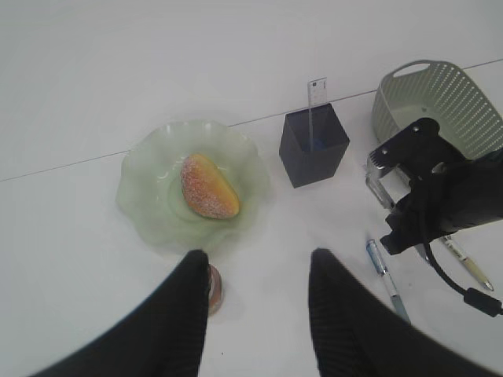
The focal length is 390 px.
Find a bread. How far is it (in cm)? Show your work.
Position in the image: (208, 194)
Edges: (184, 160), (225, 217)
Size in the image = sqrt((225 - 184)^2 + (217 - 160)^2) = 70 px
True size: about 10.6 cm
Depth = focal length * true size / size in the image = 390 * 10.6 / 70 = 59.1 cm
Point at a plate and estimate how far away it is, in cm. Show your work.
Position in the image: (151, 199)
Edges: (121, 176), (266, 191)
Size in the image = sqrt((266 - 121)^2 + (191 - 176)^2) = 146 px
True size: about 21.5 cm
Depth = focal length * true size / size in the image = 390 * 21.5 / 146 = 57.4 cm
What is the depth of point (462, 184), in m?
0.346
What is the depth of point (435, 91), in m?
0.681
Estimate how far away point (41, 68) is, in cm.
72.9
